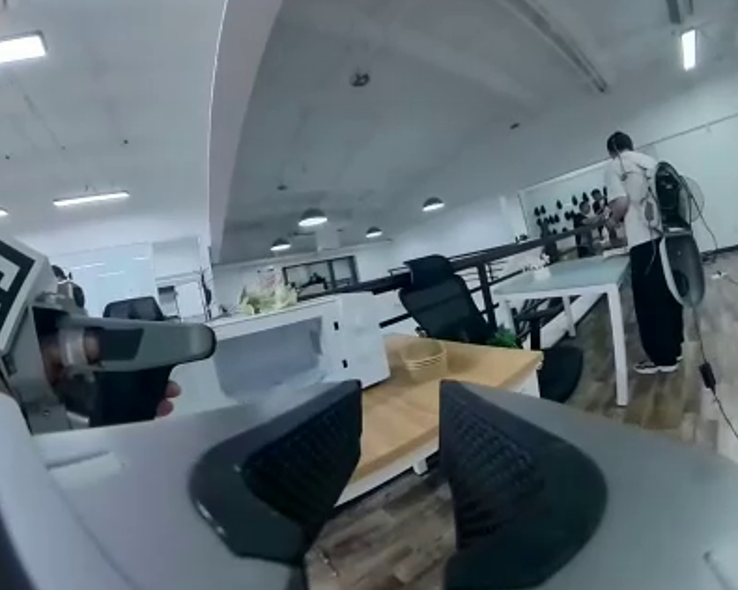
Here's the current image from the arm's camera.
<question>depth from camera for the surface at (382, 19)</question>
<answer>1923 millimeters</answer>
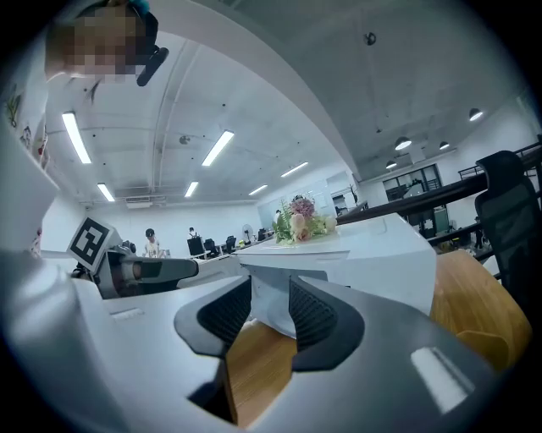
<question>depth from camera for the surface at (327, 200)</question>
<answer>4870 millimeters</answer>
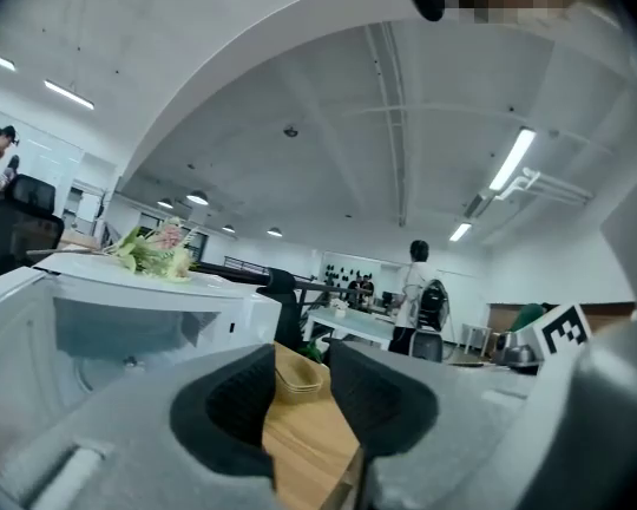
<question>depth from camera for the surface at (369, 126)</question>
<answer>2363 millimeters</answer>
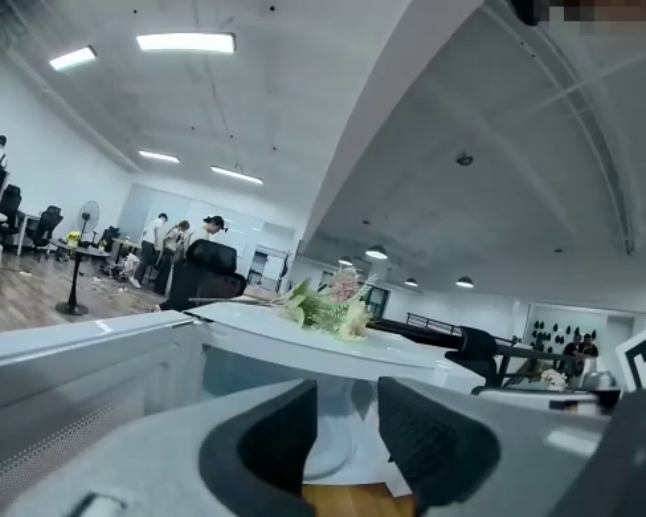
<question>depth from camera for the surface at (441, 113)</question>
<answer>1871 millimeters</answer>
